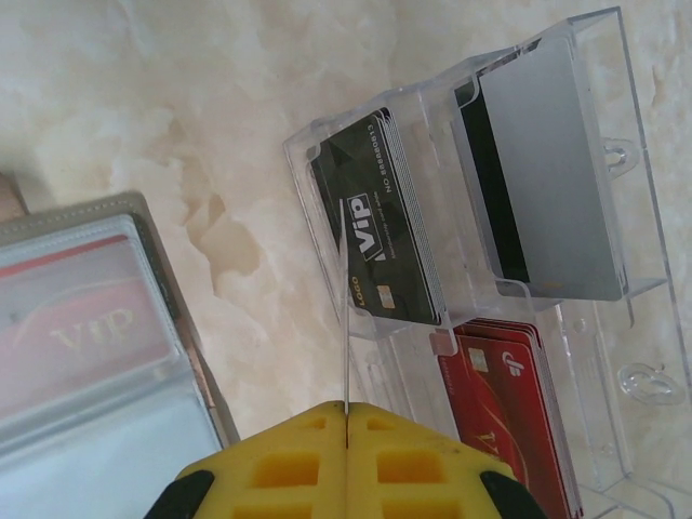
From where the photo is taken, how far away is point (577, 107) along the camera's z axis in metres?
0.14

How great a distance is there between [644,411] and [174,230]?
0.33 m

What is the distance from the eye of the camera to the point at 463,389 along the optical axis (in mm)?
200

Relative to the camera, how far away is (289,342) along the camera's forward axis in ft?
0.69

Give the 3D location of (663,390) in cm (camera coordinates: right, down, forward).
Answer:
(23.2, 9.3, 30.7)

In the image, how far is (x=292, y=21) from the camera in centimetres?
20.3

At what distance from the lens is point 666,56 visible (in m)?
0.29

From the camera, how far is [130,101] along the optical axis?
180 millimetres

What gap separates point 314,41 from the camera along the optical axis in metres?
0.21

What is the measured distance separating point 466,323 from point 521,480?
0.251ft

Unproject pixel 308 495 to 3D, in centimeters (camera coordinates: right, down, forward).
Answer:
(-0.5, 3.2, 5.9)

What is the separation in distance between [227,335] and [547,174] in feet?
0.50

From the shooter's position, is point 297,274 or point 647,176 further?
point 647,176

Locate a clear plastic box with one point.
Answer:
(636,217)

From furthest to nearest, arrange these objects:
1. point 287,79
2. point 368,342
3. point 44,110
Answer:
1. point 368,342
2. point 287,79
3. point 44,110

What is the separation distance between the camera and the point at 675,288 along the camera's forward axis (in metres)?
0.31

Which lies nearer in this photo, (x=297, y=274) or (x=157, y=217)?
(x=157, y=217)

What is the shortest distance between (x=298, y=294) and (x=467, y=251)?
10.0cm
